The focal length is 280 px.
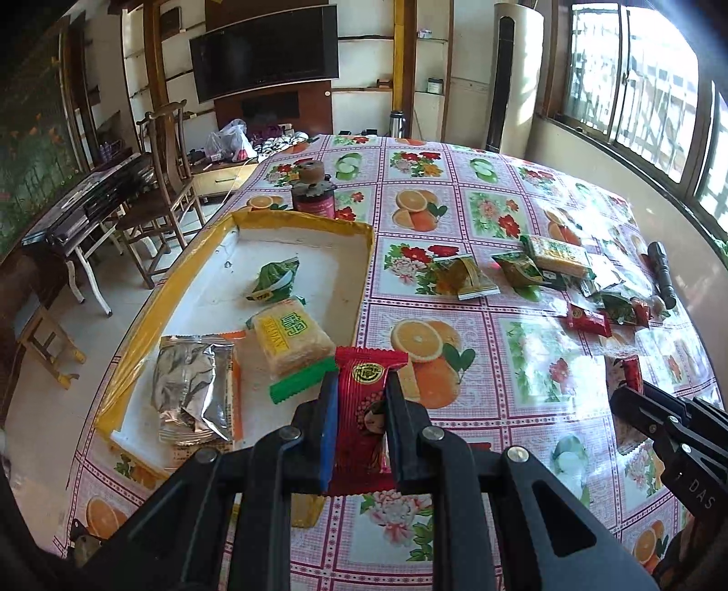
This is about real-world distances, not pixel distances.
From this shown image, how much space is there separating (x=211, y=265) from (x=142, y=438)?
203 millimetres

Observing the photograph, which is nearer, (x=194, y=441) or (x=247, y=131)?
(x=194, y=441)

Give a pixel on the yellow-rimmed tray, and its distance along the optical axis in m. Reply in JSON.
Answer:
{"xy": [135, 336], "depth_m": 0.184}

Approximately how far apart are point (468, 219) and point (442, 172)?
0.111 metres

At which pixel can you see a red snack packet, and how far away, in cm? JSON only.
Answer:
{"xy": [369, 391], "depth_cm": 11.0}

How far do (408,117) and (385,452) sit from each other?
2332mm

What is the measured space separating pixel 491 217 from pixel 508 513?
0.402m

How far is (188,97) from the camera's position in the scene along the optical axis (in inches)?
64.01

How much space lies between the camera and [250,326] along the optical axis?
24.8cm

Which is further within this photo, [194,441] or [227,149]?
[227,149]

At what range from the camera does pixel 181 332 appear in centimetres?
24.1

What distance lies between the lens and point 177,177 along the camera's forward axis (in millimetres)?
1165

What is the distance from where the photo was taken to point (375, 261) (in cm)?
32.0

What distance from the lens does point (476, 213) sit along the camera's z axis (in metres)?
0.374

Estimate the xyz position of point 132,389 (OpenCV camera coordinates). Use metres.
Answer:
(-0.197, 0.070, 0.175)

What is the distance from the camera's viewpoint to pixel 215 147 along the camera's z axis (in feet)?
5.974

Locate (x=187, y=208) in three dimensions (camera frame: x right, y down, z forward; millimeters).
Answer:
(-981, -559, 1294)

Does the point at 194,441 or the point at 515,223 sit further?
the point at 515,223

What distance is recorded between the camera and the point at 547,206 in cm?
37.1
